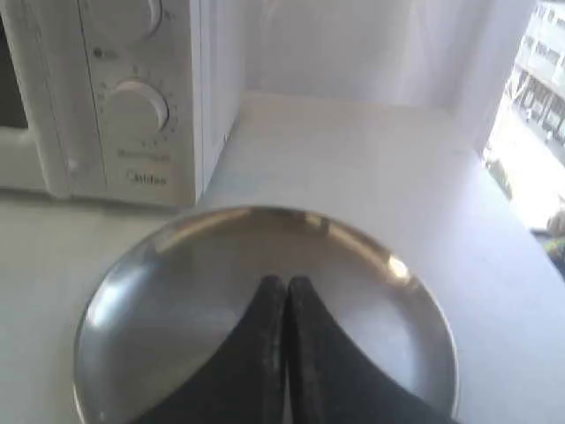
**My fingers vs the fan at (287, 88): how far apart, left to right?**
fan not found

**Point to the tray, then give the depth in mm.**
(160, 282), 342 mm

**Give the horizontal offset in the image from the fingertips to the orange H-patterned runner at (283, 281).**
no orange H-patterned runner visible

